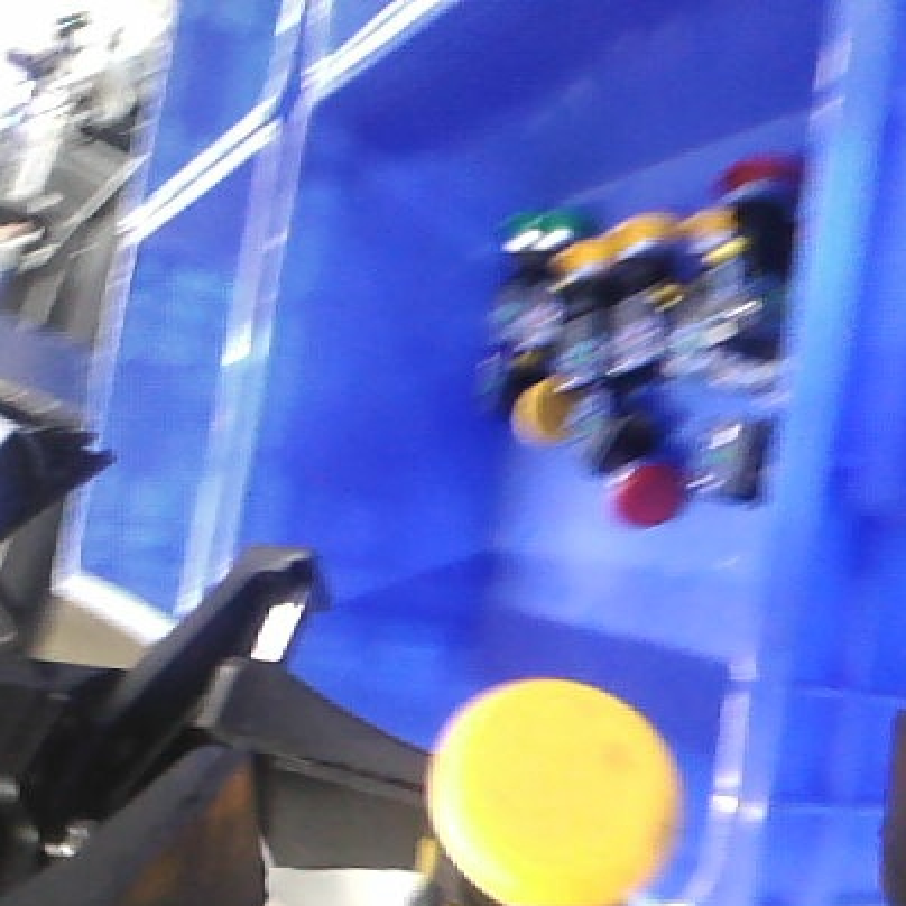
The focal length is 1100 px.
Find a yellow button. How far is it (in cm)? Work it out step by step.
Location: (552, 786)
Edges: (439, 741), (664, 853)
Size in the image = sqrt((664 - 439)**2 + (853 - 741)**2) = 251 px
Physical size ~ 3.7 cm
Distance from the camera = focal length * physical size / size in the image = 1100 * 3.7 / 251 = 16.2 cm
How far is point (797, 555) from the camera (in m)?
0.251
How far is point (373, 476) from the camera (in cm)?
64.8
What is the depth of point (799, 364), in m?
0.255
